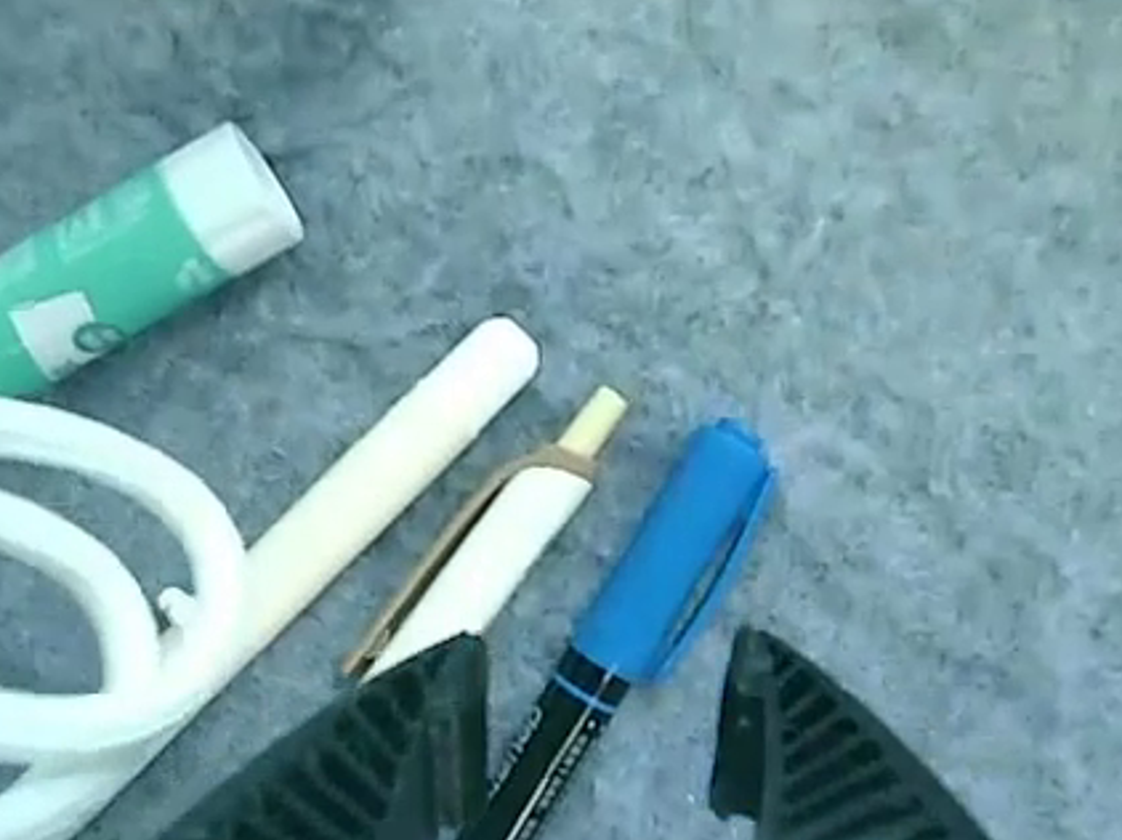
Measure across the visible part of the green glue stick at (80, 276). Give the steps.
Real size: about 1.9 cm
Edge pixels: (50, 224), (120, 344)
Size in the image = sqrt((120 - 50)^2 + (344 - 224)^2) = 139 px
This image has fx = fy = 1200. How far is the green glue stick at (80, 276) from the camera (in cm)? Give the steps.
Distance from the camera = focal length * real size / size in the image = 1200 * 1.9 / 139 = 16.4 cm
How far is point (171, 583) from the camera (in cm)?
18.4
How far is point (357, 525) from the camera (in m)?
0.176
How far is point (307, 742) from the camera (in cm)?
10.8
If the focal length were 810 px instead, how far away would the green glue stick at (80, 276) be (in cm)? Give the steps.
Distance from the camera = focal length * real size / size in the image = 810 * 1.9 / 139 = 11.1 cm
